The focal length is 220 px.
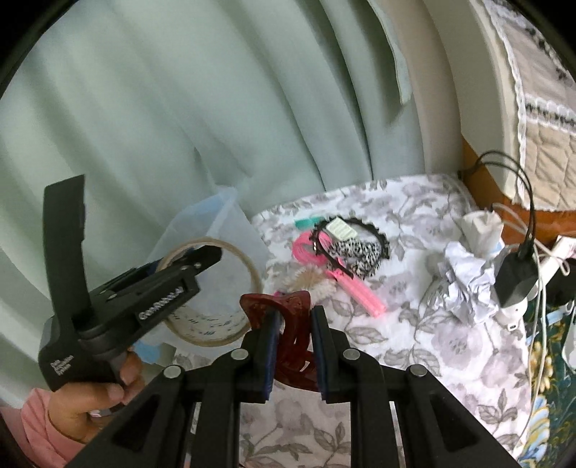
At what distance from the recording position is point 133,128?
0.35 meters

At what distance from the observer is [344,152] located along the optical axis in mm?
402

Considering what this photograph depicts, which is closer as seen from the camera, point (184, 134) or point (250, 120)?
point (250, 120)

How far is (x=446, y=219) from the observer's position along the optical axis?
0.32 meters

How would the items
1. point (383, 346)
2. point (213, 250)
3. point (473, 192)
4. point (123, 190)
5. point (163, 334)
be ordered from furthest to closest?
point (123, 190) > point (473, 192) > point (383, 346) > point (163, 334) > point (213, 250)

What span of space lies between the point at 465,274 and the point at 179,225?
537 millimetres

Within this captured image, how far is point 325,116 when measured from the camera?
33.6 cm

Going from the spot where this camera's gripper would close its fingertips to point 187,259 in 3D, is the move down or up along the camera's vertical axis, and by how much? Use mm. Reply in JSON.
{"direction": "up", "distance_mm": 31}

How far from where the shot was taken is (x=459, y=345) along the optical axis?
0.20m

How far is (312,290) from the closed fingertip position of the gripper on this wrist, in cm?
20.0

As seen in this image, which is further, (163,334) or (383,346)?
(383,346)

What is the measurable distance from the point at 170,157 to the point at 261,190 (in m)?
0.25

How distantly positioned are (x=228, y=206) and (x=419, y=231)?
32.7 centimetres

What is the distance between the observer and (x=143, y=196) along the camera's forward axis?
47.5cm

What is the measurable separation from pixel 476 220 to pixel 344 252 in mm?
204

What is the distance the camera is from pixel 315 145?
399 mm

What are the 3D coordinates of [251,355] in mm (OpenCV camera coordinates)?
(-16, 40, 78)

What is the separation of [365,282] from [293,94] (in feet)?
1.10

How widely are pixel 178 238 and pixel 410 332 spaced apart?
1.615 feet

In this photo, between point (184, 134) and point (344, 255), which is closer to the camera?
point (344, 255)

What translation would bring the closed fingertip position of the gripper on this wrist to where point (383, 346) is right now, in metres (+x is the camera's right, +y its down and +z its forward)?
(0.118, 0.086, 0.125)

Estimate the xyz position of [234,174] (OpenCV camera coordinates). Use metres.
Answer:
(-0.145, -0.197, 0.517)

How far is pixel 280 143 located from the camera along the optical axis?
0.43 m

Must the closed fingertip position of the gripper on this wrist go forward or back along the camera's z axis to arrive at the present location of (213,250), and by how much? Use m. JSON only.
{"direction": "forward", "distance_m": 0.065}

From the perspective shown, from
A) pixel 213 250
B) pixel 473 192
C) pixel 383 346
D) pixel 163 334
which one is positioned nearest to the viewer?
pixel 213 250

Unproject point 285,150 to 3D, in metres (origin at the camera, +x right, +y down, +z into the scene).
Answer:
(-0.015, -0.223, 0.445)

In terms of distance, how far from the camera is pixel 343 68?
26.7 cm
